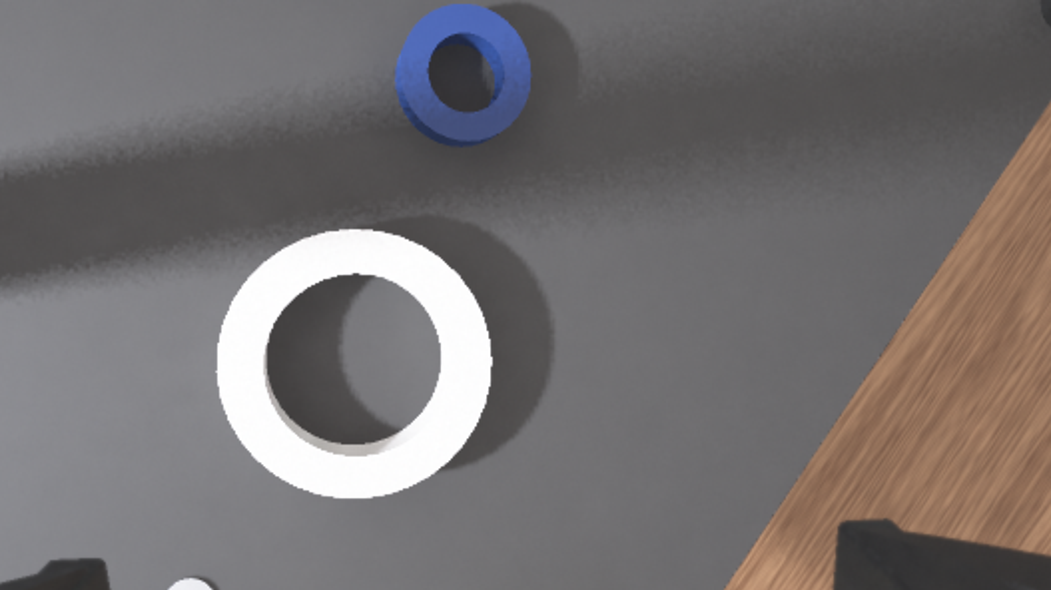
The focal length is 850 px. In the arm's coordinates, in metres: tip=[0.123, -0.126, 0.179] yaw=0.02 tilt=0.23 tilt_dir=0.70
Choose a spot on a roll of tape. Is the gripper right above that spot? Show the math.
Roll of tape: pixel (383, 455)
Going straight down, the gripper lands at: (364, 365)
Offset right in the image ≈ 0.004 m
Offset up in the image ≈ -0.036 m
Image right, in the arm's axes = (cos(yaw), sin(yaw)) = (cos(0.02), sin(0.02)) = (1.000, 0.020)
Image up, in the arm's axes = (-sin(yaw), cos(yaw)) = (-0.020, 1.000)
Move = offset right × image right + offset up × image up = 0.004 × (1.000, 0.020) + (-0.036) × (-0.020, 1.000) = (0.005, -0.036) m
New position = tip + move = (0.123, -0.126) + (0.005, -0.036) = (0.128, -0.162) m
Length of the move = √(0.005² + (-0.036)²) = 0.036 m
Lined up (within 0.02 m)? 0.036 ≥ 0.02, so no
